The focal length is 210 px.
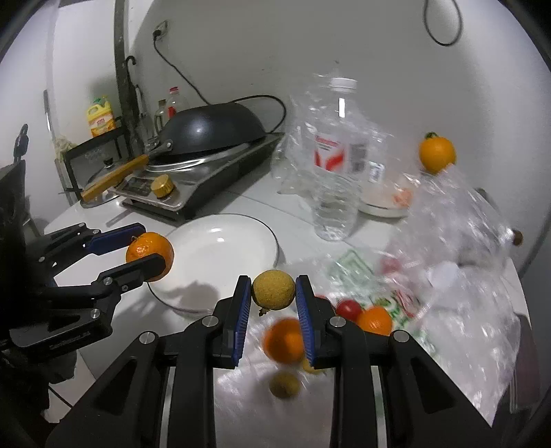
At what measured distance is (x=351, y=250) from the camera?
0.243m

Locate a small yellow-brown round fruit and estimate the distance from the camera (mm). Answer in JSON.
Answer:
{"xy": [274, 288], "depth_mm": 111}

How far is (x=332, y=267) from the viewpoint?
240mm

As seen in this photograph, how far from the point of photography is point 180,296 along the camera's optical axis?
230mm

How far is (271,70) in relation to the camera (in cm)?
50.8

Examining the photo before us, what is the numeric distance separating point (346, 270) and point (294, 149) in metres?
0.220

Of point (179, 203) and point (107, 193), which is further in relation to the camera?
point (107, 193)

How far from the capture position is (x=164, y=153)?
0.428 m

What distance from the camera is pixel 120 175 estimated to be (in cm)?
36.4

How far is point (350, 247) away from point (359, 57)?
0.479 meters

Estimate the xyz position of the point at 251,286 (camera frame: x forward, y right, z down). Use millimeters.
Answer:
(118, -12, 35)

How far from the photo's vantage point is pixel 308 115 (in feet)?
0.944

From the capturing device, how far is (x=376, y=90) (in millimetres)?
414

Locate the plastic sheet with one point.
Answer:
(465, 327)

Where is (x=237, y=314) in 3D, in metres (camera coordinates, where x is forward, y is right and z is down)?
(0.084, -0.015, 0.038)

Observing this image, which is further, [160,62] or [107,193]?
[160,62]

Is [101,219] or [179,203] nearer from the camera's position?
[179,203]

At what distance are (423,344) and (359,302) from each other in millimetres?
94

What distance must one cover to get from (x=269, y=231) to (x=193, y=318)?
0.148 metres
